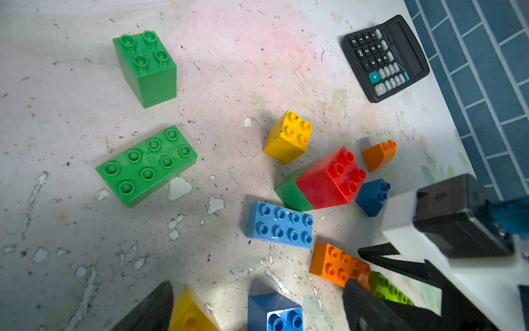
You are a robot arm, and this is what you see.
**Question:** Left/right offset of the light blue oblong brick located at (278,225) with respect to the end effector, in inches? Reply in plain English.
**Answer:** Lining my fingers up with the light blue oblong brick located at (278,225) takes a sideways move of 0.8in to the right.

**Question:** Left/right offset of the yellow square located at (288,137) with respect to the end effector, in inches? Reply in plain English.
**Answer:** Lining my fingers up with the yellow square located at (288,137) takes a sideways move of 1.1in to the right.

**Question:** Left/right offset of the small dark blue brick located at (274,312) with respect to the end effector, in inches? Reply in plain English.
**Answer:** Lining my fingers up with the small dark blue brick located at (274,312) takes a sideways move of 0.5in to the right.

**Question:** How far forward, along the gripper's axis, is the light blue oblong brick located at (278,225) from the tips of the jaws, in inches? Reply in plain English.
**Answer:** The axial distance from the jaws to the light blue oblong brick located at (278,225) is 2.9in.

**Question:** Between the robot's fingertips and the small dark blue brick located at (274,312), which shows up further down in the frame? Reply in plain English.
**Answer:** In the frame, the small dark blue brick located at (274,312) appears further down.

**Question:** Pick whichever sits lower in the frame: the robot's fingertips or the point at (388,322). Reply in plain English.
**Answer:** In the frame, the point at (388,322) appears lower than the robot's fingertips.

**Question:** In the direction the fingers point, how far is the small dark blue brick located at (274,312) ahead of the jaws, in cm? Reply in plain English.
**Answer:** The remaining forward travel before the fingers are even with the small dark blue brick located at (274,312) is 1.7cm.

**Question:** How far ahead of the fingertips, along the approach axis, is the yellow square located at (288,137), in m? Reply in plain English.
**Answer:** Looking down the gripper's axis, the fingertips are behind the yellow square located at (288,137) by 0.112m.

